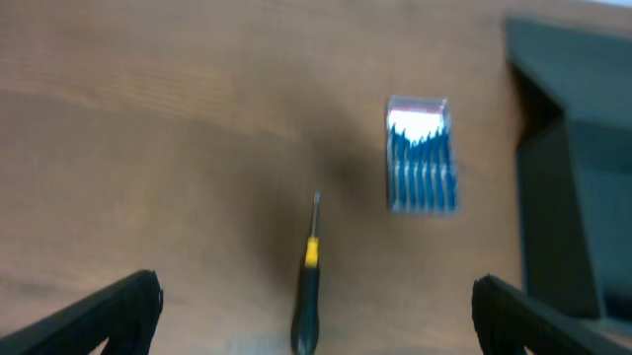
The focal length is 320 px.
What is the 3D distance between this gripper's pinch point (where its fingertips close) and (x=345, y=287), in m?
0.214

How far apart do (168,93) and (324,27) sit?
8.70 inches

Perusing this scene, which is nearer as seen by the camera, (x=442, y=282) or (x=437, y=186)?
(x=442, y=282)

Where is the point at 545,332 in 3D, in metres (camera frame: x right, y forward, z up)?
(0.047, 0.066, -0.032)

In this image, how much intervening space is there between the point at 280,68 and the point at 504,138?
282 millimetres

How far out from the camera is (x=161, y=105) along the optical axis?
14.52 inches

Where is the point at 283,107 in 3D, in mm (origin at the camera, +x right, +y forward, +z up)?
(-40, 377, 82)

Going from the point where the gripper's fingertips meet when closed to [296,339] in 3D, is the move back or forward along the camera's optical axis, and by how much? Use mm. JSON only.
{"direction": "forward", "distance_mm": 166}

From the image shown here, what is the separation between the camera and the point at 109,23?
0.418m

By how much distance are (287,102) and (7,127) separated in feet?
1.004

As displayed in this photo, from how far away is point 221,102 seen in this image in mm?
375

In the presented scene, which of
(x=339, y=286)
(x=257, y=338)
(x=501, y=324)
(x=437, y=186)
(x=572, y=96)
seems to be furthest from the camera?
(x=572, y=96)

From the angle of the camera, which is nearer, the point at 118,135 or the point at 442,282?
the point at 442,282

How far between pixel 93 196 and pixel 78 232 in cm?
3.7

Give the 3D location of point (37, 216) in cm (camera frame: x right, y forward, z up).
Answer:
(-27.3, 30.8, -3.7)

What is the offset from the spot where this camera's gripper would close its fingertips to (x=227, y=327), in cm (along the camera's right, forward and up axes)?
(-7.8, 18.2, -9.7)

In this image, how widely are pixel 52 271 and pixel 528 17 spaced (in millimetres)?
661

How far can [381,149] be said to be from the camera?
1.183ft

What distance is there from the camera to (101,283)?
286 millimetres

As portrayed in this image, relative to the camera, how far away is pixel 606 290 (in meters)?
0.307

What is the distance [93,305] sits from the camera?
70mm

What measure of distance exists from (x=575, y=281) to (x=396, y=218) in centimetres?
15.4

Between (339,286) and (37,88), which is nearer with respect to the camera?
(339,286)

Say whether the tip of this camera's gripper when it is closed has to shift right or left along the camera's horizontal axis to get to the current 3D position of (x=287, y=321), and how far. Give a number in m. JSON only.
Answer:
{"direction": "left", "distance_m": 0.026}

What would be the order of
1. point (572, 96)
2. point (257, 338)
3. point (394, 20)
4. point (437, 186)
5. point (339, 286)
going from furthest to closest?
point (394, 20)
point (572, 96)
point (437, 186)
point (339, 286)
point (257, 338)

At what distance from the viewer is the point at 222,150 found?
349 millimetres

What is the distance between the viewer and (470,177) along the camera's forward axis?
35.2cm
